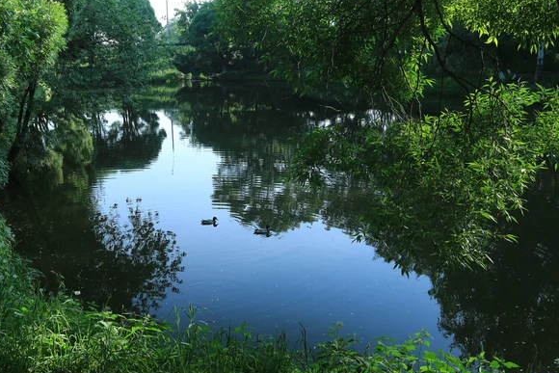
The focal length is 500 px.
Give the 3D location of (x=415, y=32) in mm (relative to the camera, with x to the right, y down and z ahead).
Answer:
(1732, -1959, 6325)

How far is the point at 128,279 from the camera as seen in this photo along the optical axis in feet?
34.2

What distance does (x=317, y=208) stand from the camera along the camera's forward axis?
1534 centimetres

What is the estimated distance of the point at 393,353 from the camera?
5437 millimetres

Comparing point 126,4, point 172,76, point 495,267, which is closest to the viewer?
point 495,267

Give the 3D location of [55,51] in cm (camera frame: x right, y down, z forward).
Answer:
(-647, -389, 1433)

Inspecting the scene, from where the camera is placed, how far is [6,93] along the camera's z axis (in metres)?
13.6

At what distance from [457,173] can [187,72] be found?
234 ft

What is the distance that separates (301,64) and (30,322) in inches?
183

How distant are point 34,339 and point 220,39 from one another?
5312 mm

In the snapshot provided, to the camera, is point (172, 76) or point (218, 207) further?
point (172, 76)

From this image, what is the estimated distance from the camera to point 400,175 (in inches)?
244

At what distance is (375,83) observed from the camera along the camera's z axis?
21.2 feet

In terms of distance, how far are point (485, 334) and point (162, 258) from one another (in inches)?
274

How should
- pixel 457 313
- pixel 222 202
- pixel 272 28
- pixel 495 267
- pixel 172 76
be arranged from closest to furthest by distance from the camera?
pixel 272 28
pixel 457 313
pixel 495 267
pixel 222 202
pixel 172 76

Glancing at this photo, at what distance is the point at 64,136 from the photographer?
25834 millimetres

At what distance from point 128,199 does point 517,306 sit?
1166 centimetres

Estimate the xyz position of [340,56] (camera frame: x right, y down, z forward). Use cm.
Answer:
(78, -165, 632)

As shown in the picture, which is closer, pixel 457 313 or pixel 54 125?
pixel 457 313

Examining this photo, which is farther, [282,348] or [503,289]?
[503,289]

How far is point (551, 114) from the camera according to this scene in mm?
6061

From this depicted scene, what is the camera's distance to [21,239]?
1226cm

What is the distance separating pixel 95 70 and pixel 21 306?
18.7 metres
